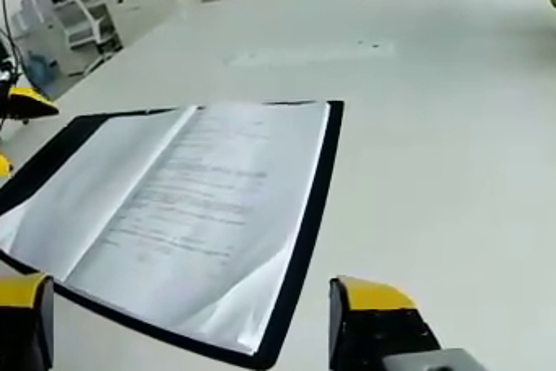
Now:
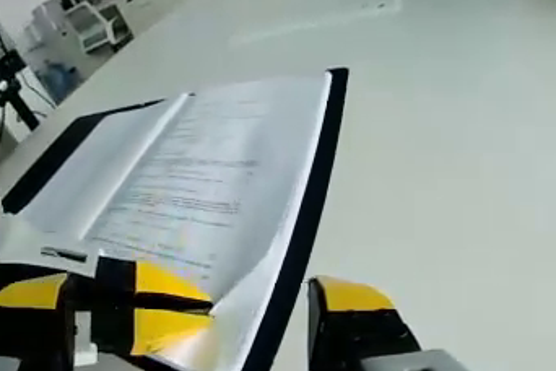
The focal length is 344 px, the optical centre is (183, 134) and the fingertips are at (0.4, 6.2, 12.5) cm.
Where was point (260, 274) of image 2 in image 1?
[273, 266]
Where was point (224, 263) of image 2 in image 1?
[241, 254]
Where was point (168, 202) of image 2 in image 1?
[186, 202]
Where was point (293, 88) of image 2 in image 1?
[295, 114]
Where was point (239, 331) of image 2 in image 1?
[256, 309]
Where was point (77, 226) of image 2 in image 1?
[95, 218]
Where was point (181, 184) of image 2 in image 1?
[197, 187]
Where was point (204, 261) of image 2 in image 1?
[222, 251]
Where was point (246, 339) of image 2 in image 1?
[263, 316]
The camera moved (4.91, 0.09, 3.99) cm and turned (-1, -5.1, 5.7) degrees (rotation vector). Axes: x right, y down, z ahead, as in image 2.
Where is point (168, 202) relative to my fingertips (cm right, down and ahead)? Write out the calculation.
Same point in image 1: (186, 202)
Lens distortion: small
Corrected for the turn = (186, 202) rotated by (1, 5.1, -5.7) degrees = (223, 194)
Shift in x = 223 - 168 = 55 px
Pixels from centre = 223 - 183 = 40 px
Depth = (focal length · move right - pixels from centre · move ahead) / shift = (344 · 4.91 - 40 · 3.99) / 55 = (1689.04 - 159.6) / 55 = 1529.44 / 55 = 27.8 cm
Right of the camera = (x - centre x) · depth / focal length = (168 - 183) · 27.8 / 344 = -1.2 cm
Down from the camera = (y - centre y) · depth / focal length = (202 - 134) · 27.8 / 344 = 5.5 cm
Offset = (right, down, depth) - fingertips = (-1.2, 5.5, 27.8) - (0.4, 6.2, 12.5) = (-1.6, -0.7, 15.3) cm
Between the fingers? no
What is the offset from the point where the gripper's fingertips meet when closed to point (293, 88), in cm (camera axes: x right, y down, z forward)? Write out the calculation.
Same point in image 1: (295, 114)
Lens distortion: small
Corrected for the turn = (295, 114) rotated by (1, 5.1, -5.7) degrees = (327, 94)
Shift in x = 327 - 293 = 34 px
Pixels from centre = 327 - 183 = 144 px
Depth = (focal length · move right - pixels from centre · move ahead) / shift = (344 · 4.91 - 144 · 3.99) / 34 = (1689.04 - 574.56) / 34 = 1114.48 / 34 = 32.8 cm
Right of the camera ≈ 10.9 cm
Down from the camera ≈ -4.6 cm
Offset = (right, down, depth) - fingertips = (10.9, -4.6, 32.8) - (0.4, 6.2, 12.5) = (10.5, -10.8, 20.3) cm
Between the fingers? no
